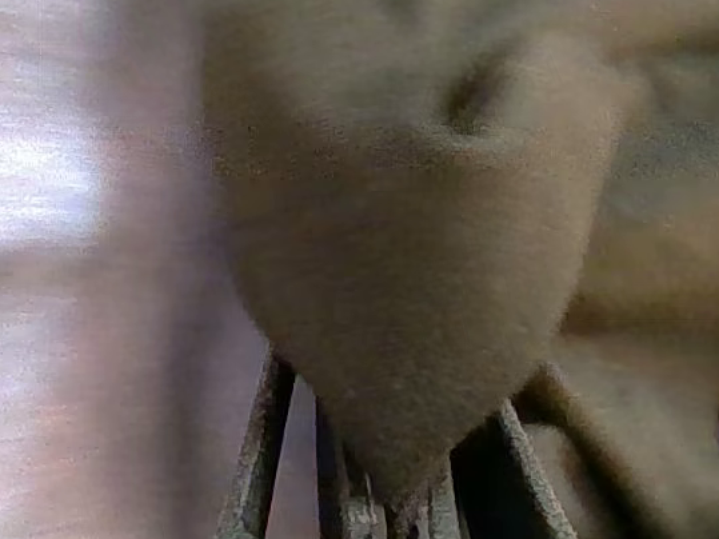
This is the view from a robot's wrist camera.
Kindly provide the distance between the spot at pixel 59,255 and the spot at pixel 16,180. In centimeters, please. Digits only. 1.2
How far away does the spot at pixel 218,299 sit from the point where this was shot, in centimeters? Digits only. 13.9
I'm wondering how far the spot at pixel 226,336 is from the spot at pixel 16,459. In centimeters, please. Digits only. 3.7
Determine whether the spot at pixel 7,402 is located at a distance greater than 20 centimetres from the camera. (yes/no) no
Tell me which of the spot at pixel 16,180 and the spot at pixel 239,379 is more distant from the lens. spot at pixel 239,379
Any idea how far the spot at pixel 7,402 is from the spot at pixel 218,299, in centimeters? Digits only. 3.6
